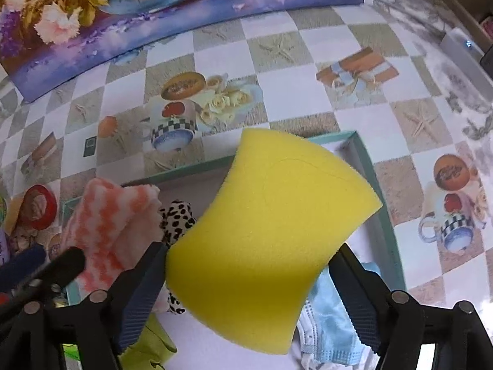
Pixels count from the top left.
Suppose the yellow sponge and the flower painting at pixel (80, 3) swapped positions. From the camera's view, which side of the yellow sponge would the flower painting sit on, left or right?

right

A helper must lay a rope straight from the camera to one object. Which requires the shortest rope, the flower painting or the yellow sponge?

the yellow sponge

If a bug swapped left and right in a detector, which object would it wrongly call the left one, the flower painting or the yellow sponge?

the yellow sponge

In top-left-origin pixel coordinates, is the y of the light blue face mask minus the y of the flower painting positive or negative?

positive

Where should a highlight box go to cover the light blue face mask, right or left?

right

